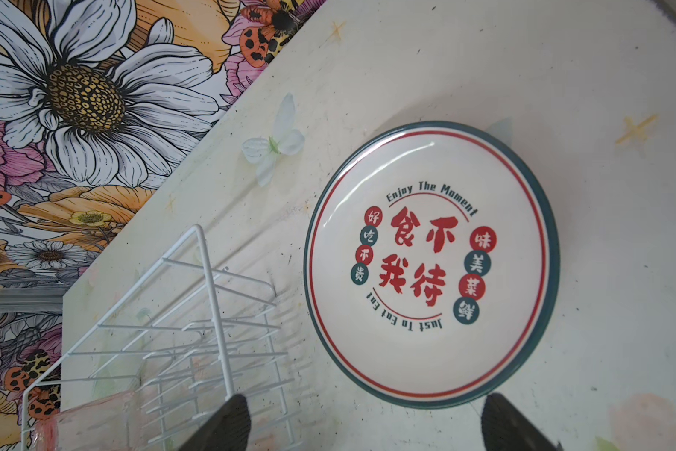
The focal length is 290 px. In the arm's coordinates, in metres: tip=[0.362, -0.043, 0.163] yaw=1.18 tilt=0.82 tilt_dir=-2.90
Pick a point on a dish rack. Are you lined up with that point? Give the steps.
Dish rack: pixel (190, 360)
Going straight down, the gripper lands at: (459, 349)
Offset right in the image ≈ -0.380 m
Offset up in the image ≈ -0.047 m
Image right, in the arm's axes = (cos(yaw), sin(yaw)) = (cos(1.18), sin(1.18)) = (0.381, 0.925)
Image up, in the arm's axes = (-sin(yaw), cos(yaw)) = (-0.925, 0.381)
Move = offset right × image right + offset up × image up = -0.380 × (0.381, 0.925) + (-0.047) × (-0.925, 0.381) = (-0.101, -0.369) m
Goal = tip + move = (0.362, -0.043) + (-0.101, -0.369) = (0.261, -0.412) m
Length of the move = √((-0.101)² + (-0.369)²) = 0.383 m
Lined up (within 0.02 m)? 0.383 ≥ 0.02, so no
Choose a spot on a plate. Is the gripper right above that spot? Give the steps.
Plate: pixel (431, 242)
Going straight down, the gripper lands at: (459, 349)
Offset right in the image ≈ -0.018 m
Offset up in the image ≈ 0.074 m
Image right, in the arm's axes = (cos(yaw), sin(yaw)) = (cos(1.18), sin(1.18)) = (0.381, 0.925)
Image up, in the arm's axes = (-sin(yaw), cos(yaw)) = (-0.925, 0.381)
Move = offset right × image right + offset up × image up = -0.018 × (0.381, 0.925) + 0.074 × (-0.925, 0.381) = (-0.075, 0.012) m
Goal = tip + move = (0.362, -0.043) + (-0.075, 0.012) = (0.287, -0.031) m
Length of the move = √((-0.075)² + 0.012²) = 0.076 m
Lined up (within 0.02 m)? 0.076 ≥ 0.02, so no
